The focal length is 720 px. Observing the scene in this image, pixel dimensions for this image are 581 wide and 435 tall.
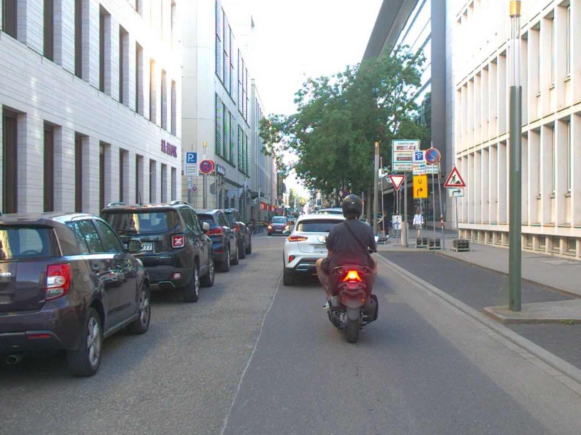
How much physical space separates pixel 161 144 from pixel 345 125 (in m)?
17.8

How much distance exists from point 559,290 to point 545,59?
1087 centimetres

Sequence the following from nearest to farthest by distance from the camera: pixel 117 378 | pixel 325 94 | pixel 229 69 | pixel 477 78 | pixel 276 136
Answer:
pixel 117 378 → pixel 477 78 → pixel 325 94 → pixel 276 136 → pixel 229 69

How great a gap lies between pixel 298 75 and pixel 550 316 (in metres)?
46.3

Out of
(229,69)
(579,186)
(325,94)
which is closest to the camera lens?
(579,186)

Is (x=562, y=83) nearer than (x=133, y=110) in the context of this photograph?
Yes

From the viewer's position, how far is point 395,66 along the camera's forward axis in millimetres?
48754

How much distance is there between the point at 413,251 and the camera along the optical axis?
90.0 feet

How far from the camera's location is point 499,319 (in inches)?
401

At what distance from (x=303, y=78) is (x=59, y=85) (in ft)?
121

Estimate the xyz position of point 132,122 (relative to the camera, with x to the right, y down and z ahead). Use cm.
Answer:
(-577, -335, 2709)

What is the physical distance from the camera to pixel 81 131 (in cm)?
2114

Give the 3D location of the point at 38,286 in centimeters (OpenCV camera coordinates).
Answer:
(-221, 58, 657)

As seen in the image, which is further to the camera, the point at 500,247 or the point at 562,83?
the point at 500,247

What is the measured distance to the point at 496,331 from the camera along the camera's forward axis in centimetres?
959

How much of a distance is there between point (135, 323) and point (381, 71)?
42913 mm

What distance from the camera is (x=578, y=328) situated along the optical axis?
30.6 feet

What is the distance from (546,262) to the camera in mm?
19082

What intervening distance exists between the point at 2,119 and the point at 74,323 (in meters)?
10.5

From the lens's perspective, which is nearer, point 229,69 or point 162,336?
point 162,336

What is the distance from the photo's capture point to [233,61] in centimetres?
6556

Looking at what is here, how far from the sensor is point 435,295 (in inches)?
543

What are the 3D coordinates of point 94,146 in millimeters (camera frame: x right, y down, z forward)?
(-5877, -2036, 22269)
